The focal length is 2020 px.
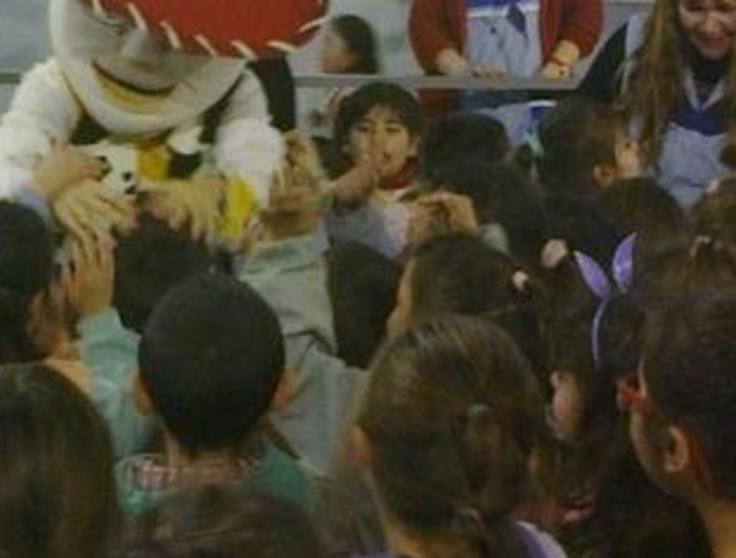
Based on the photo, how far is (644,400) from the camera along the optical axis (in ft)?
6.61

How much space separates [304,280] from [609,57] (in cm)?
119

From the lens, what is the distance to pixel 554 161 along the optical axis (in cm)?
359

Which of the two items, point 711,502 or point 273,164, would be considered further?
point 273,164

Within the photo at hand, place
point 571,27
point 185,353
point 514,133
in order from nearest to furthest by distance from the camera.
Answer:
point 185,353
point 514,133
point 571,27

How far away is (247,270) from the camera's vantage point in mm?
2745

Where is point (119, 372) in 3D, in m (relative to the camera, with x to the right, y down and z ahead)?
(-0.30, 0.11, 2.47)

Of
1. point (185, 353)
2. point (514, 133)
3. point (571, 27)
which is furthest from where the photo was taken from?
point (571, 27)

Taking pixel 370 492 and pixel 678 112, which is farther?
pixel 678 112

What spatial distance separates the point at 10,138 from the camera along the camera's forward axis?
8.82 ft

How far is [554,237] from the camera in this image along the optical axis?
3048mm

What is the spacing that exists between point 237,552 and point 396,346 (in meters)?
0.70

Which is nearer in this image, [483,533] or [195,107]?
[483,533]

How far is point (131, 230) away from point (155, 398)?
0.53 meters

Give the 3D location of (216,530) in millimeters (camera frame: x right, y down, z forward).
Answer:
(-95, 158, 1271)

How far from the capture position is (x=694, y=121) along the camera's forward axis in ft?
11.4

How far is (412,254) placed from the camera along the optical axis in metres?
2.65

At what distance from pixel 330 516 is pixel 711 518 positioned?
393 millimetres

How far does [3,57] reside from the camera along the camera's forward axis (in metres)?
6.39

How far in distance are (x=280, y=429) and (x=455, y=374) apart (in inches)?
30.7

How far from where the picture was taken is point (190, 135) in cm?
276

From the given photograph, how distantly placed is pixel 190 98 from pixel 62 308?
14.6 inches

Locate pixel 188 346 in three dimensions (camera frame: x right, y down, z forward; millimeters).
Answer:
(-189, 71, 2117)
